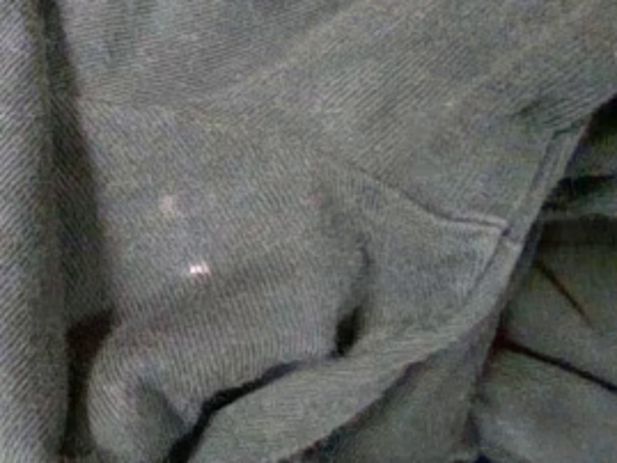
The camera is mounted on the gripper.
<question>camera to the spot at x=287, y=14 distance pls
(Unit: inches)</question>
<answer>4.0</answer>
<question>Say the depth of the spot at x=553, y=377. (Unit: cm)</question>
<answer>13.3</answer>
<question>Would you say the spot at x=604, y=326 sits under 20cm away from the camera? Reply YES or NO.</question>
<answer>YES</answer>
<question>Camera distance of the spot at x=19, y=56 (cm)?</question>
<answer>9.2</answer>
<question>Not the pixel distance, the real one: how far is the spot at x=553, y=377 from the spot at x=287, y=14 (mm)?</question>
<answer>76</answer>
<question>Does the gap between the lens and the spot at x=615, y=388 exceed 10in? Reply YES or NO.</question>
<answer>NO</answer>
